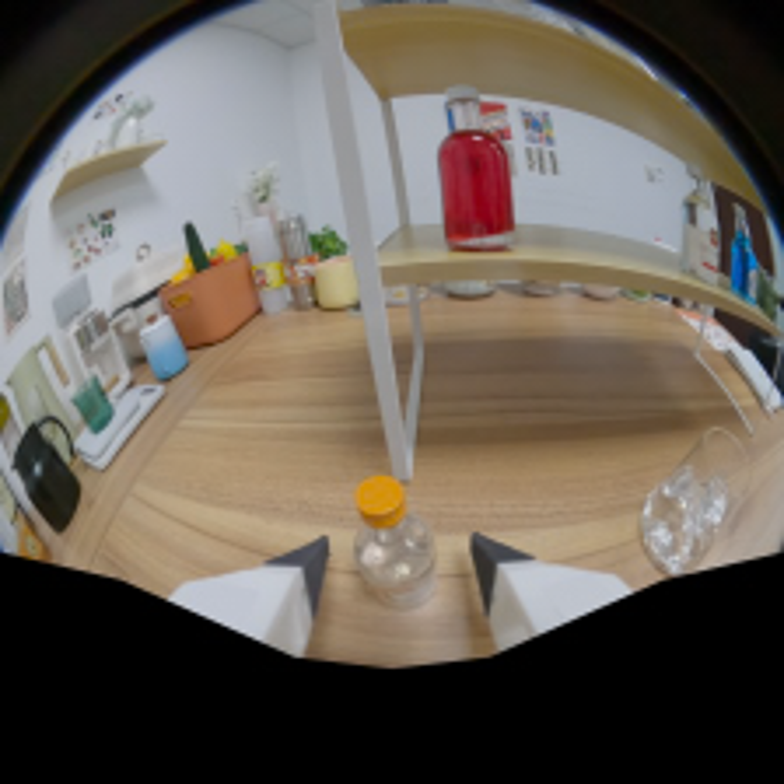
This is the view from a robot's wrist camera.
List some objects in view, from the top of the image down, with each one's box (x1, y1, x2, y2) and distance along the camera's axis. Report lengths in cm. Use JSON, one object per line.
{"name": "red liquid bottle", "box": [438, 88, 514, 252], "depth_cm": 11.2}
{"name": "brown leather basket", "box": [158, 256, 259, 350], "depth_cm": 48.7}
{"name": "yellow plant pot", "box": [315, 256, 360, 308], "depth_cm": 53.8}
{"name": "clear bottle with orange cap", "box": [354, 476, 434, 609], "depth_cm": 11.4}

